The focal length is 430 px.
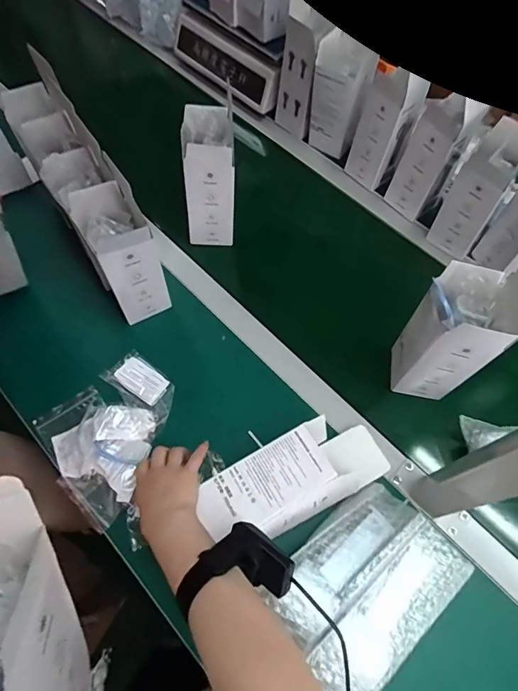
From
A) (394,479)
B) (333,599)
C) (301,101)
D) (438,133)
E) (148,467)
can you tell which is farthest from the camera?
(301,101)

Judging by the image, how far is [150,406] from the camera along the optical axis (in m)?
0.579

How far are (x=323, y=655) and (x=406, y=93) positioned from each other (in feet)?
2.340

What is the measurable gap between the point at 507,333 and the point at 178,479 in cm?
38.2

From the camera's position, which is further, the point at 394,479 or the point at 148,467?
the point at 394,479

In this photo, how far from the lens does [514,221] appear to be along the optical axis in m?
0.627

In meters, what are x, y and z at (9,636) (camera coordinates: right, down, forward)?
(-0.119, 0.139, 0.205)

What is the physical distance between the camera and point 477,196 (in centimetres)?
60.6

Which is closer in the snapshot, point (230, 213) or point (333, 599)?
point (333, 599)

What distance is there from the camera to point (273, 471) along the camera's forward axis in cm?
48.5

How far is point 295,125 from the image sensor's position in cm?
83.2

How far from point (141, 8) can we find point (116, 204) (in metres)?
0.702

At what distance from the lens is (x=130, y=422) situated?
560mm

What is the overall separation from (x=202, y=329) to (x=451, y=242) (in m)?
0.429

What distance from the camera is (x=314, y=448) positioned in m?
0.499

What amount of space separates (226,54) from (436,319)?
0.696 metres

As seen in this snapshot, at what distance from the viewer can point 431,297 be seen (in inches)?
20.14

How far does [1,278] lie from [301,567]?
535mm

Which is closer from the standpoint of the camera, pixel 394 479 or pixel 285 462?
pixel 285 462

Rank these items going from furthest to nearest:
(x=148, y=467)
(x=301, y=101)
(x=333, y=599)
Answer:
(x=301, y=101), (x=148, y=467), (x=333, y=599)

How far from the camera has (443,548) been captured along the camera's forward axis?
0.463 metres

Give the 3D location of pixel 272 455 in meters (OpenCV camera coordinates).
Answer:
(0.016, 0.127, 0.495)

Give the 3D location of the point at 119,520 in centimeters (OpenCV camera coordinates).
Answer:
(-16.8, 21.1, 52.0)
